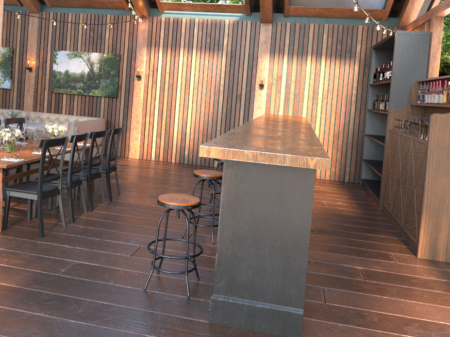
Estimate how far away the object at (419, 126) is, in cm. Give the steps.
Edges: (419, 116), (420, 136)
Real size ≈ 27.8 cm
Size in pixels = √((420 − 419)² + (136 − 116)²) = 20 px
Focal length ≈ 460 px
Depth = focal length × real size ÷ size in pixels = 460 × 27.8 ÷ 20 = 639.4 cm
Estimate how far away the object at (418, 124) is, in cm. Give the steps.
Edges: (418, 116), (418, 133)
Real size ≈ 25.5 cm
Size in pixels = 133 − 116 = 17 px
Depth = focal length × real size ÷ size in pixels = 460 × 25.5 ÷ 17 = 690.0 cm
